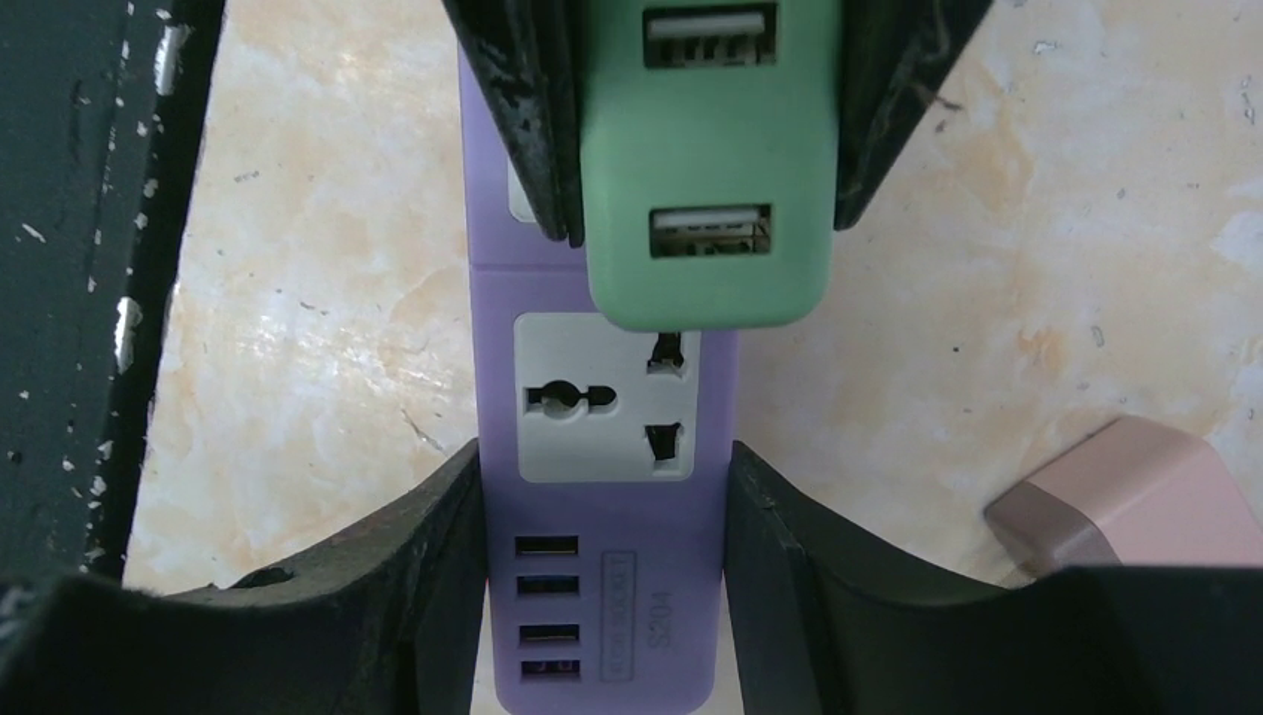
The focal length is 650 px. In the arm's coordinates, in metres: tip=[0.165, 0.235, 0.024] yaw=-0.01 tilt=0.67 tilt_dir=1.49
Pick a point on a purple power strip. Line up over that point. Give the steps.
Purple power strip: pixel (629, 663)
Going straight down, the gripper lands at: (614, 450)
Offset right in the picture ≈ 0.002 m
Offset up in the picture ≈ -0.040 m
Picture right, in the arm's axes = (cos(yaw), sin(yaw)) = (cos(-0.01), sin(-0.01)) = (1.000, -0.010)
Picture up, in the arm's axes = (-sin(yaw), cos(yaw)) = (0.010, 1.000)
Move = offset right * picture right + offset up * picture up = 0.002 * (1.000, -0.010) + (-0.040) * (0.010, 1.000) = (0.002, -0.040) m
Goal = tip + move = (0.165, 0.235) + (0.002, -0.040) = (0.167, 0.195) m
Length of the move = sqrt(0.002^2 + (-0.040)^2) = 0.040 m
Lined up already (within 0.02 m)? 0.040 >= 0.02, so no
